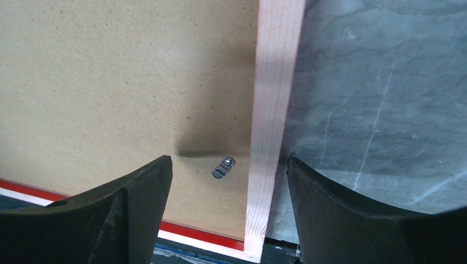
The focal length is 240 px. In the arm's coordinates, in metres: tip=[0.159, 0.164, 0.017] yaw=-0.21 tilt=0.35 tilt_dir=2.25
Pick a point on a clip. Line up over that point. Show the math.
Clip: pixel (223, 167)
Going straight down, the gripper lands at: (230, 155)
Offset right in the picture ≈ -0.004 m
Offset up in the picture ≈ -0.009 m
Picture right, in the arm's axes = (cos(yaw), sin(yaw)) = (cos(-0.21), sin(-0.21)) = (0.978, -0.208)
Picture up, in the arm's axes = (-sin(yaw), cos(yaw)) = (0.208, 0.978)
Move = offset right × picture right + offset up × picture up = -0.004 × (0.978, -0.208) + (-0.009) × (0.208, 0.978) = (-0.006, -0.008) m
Goal = tip + move = (0.159, 0.164) + (-0.006, -0.008) = (0.153, 0.156) m
Length of the move = √((-0.006)² + (-0.008)²) = 0.010 m
Lined up already (within 0.02 m)? 0.010 < 0.02, so yes
